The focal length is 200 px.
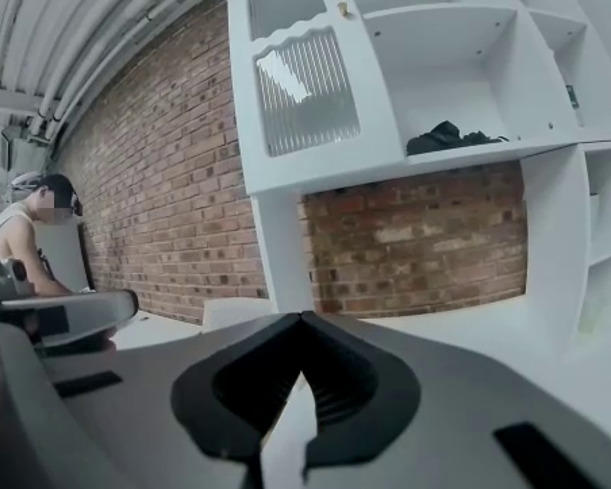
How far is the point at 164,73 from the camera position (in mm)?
755

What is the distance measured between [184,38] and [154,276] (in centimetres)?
137.5

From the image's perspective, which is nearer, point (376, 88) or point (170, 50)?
point (376, 88)

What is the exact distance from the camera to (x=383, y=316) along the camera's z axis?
0.706m

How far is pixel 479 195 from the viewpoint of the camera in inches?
20.74

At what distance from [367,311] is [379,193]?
0.412 meters

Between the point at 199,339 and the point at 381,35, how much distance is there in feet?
1.938

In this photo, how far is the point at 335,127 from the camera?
320mm

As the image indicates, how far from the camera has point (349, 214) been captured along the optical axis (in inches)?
25.85

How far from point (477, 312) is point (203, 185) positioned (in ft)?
3.735

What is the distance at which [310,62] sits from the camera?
0.301 metres

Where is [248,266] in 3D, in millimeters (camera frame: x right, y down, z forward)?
(-231, 93, 817)

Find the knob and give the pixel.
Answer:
[341,10]

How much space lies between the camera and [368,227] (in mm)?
650

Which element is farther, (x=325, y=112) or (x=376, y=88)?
(x=325, y=112)

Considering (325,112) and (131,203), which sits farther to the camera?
(131,203)

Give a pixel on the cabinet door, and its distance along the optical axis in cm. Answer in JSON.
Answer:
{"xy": [303, 93], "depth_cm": 32.2}

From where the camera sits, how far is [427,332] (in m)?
0.566

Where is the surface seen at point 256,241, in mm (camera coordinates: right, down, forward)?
(-190, -11, 781)
